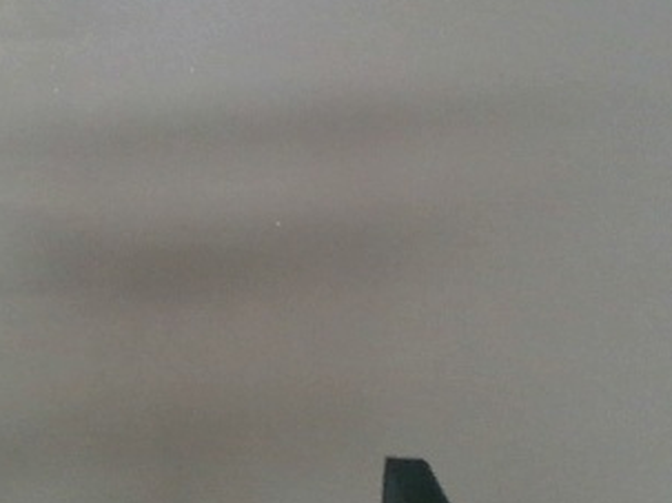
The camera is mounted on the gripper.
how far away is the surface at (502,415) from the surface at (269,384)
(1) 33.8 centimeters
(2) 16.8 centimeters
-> (2) 16.8 centimeters
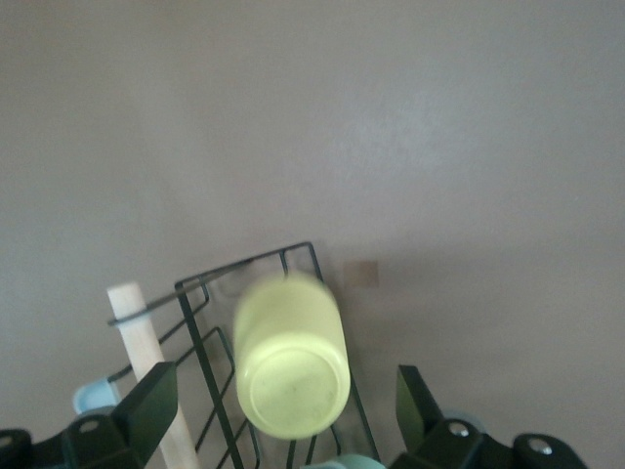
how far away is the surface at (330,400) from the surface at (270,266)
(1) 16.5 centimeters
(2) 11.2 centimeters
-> (1) 16.5 centimeters
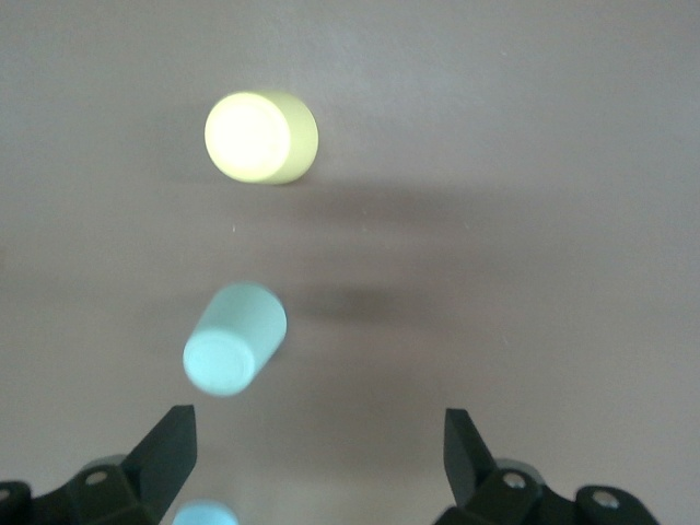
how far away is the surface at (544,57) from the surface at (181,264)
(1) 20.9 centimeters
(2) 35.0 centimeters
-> (2) 35.0 centimeters
